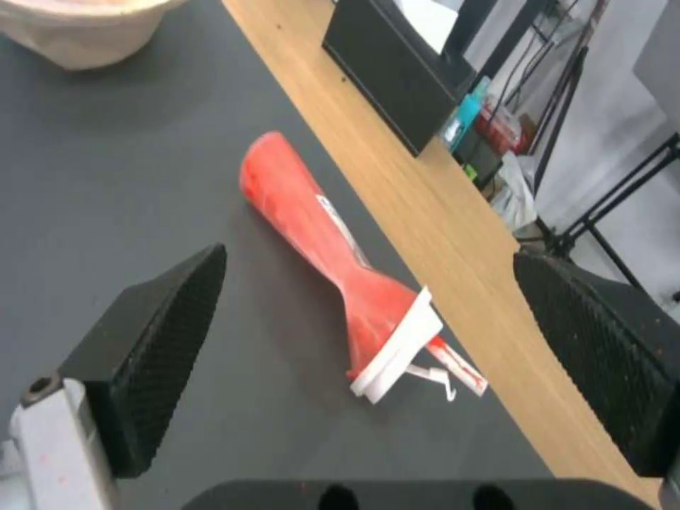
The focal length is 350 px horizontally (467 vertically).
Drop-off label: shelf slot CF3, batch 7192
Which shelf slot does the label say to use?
The label says to use shelf slot CF3.
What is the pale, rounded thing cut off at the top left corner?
It looks like a bowl.
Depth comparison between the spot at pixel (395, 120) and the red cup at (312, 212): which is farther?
The spot at pixel (395, 120).
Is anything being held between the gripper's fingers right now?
No, they're open and empty
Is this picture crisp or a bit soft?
A bit soft and grainy
